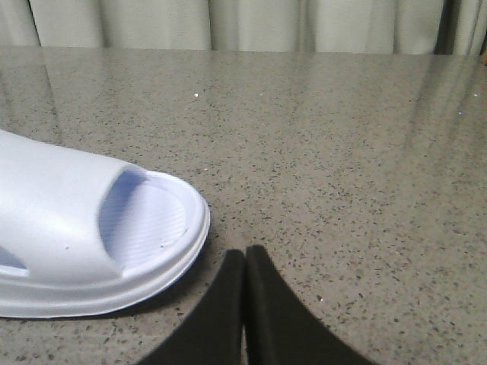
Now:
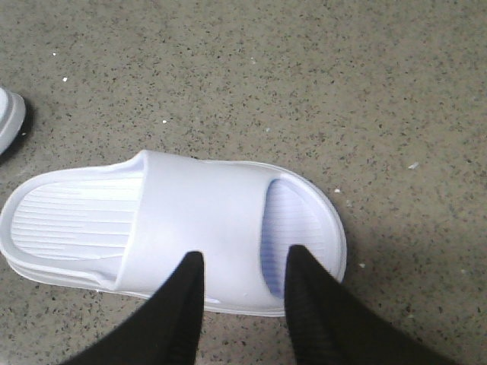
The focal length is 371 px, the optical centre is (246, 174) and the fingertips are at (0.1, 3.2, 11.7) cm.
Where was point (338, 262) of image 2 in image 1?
[197, 235]
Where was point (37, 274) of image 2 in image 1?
out of view
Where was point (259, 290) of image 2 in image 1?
[89, 243]
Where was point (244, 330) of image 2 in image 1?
[57, 340]
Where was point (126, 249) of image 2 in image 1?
out of view
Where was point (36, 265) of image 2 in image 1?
out of view
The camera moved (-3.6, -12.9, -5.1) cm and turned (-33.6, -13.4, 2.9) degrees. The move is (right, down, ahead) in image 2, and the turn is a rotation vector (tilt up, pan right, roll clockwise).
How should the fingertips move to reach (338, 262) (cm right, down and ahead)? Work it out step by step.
In image 1: (197, 235)
Lens distortion: small
Corrected for the turn = (197, 235) rotated by (33.6, 13.4, -2.9) degrees = (284, 6)
Parallax in y = 6 - 262 = -256 px
Pixels from centre = 6 - 174 = -168 px
Depth = (focal length * move down - pixels from centre * move ahead) / parallax = (371 * (-12.9) - (-168) * (-5.1)) / (-256) = (-4785.9 - 856.8) / (-256) = -5642.7 / (-256) = 22.0 cm
Right of the camera = (x - centre x) * depth / focal length = (338 - 246) * 22.0 / 371 = 5.5 cm
Down from the camera = (y - centre y) * depth / focal length = (262 - 174) * 22.0 / 371 = 5.2 cm
From the fingertips = (right, down, depth) - fingertips = (5.5, 5.2, 22.0) - (0.1, 3.2, 11.7) = (5.4, 2.0, 10.3) cm
Between the fingers? no
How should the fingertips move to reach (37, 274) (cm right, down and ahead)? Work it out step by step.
In image 1: out of view, so can't triangulate
Estimated depth ~ 25.9 cm
Right of the camera ~ -14.4 cm
Down from the camera ~ 6.9 cm
From the fingertips = (right, down, depth) - fingertips = (-14.4, 6.9, 25.9) - (0.1, 3.2, 11.7) = (-14.5, 3.7, 14.2) cm
Between the fingers? no
